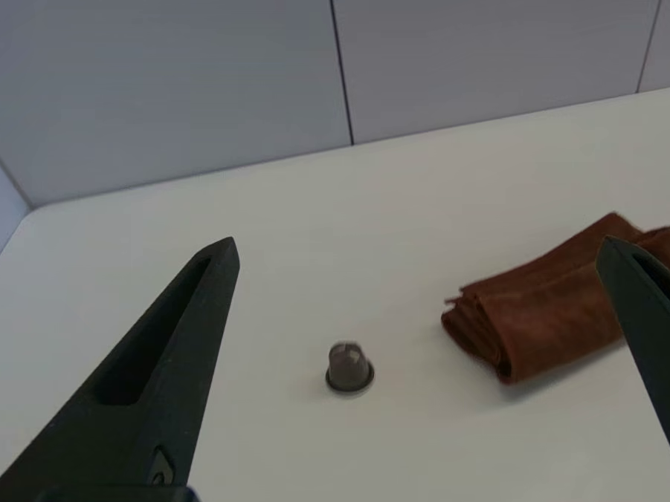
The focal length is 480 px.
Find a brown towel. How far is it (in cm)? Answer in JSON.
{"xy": [567, 304], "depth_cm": 33.8}
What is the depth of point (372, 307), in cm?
40.2
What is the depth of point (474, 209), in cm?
49.4
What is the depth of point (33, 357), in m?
0.398
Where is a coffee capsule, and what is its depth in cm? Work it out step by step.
Position in the image: (349, 368)
Endpoints: (347, 393), (354, 341)
Size in the image = √((354 − 347)² + (393 − 341)²) = 52 px
Physical size ≈ 3.8 cm
Depth = focal length × physical size ÷ size in the image = 480 × 3.8 ÷ 52 = 35.1 cm
